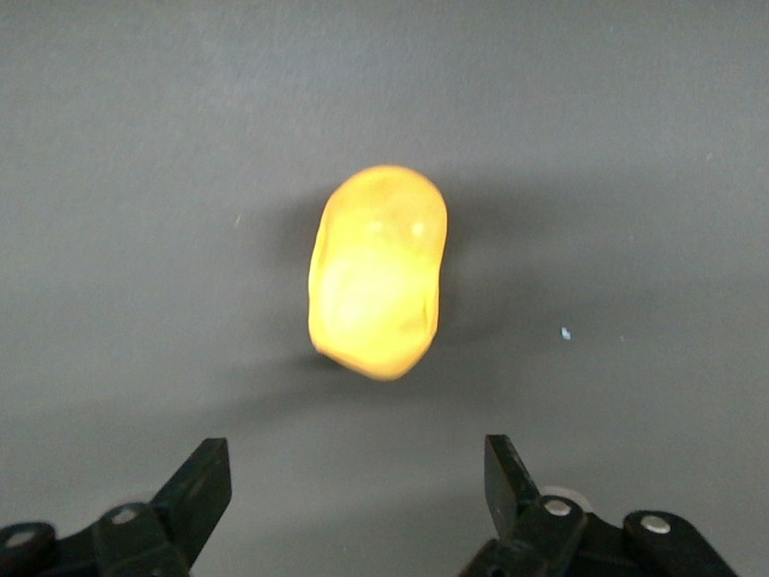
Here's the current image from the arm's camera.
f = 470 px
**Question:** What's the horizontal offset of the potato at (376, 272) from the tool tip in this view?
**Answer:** About 0.6 cm to the right.

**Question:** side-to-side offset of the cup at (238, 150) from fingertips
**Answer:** I can't see the cup here.

